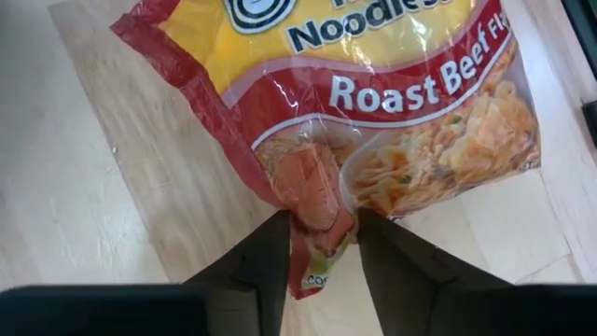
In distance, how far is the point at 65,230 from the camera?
118mm

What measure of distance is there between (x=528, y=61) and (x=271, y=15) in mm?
141

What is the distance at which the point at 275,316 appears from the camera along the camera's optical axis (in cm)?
7.7

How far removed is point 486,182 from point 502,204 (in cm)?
5.5

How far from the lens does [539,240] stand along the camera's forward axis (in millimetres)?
144

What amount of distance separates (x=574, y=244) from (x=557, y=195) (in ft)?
0.082

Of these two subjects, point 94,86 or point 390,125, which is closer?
point 390,125

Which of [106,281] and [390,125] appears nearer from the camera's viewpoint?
[390,125]

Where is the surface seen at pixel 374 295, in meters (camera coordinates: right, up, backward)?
(0.022, -0.037, -0.091)

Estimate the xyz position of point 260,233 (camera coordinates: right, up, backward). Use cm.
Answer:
(-1.1, -1.7, -8.3)

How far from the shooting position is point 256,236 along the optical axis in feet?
0.266

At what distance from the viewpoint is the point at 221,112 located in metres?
0.088

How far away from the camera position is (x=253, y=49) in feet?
0.267

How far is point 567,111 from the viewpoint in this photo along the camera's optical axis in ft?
0.496

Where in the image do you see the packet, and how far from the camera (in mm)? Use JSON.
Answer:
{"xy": [392, 112], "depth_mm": 84}

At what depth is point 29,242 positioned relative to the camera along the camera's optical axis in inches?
4.56

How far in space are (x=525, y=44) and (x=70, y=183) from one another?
0.219 metres

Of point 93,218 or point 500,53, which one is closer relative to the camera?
point 500,53
